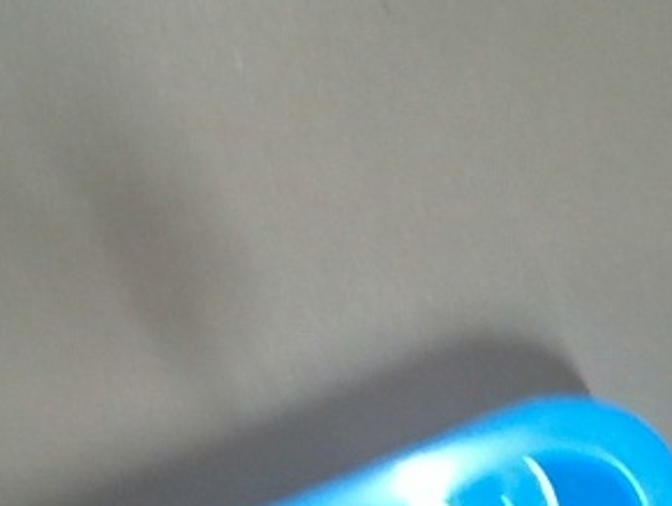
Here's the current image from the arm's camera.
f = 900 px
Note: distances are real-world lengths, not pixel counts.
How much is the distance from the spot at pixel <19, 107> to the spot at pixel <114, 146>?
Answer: 2.5 cm
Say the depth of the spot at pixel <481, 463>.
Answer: 21.9 cm
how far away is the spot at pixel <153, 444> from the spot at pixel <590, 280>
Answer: 12.8 cm
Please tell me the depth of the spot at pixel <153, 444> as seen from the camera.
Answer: 23.3 cm
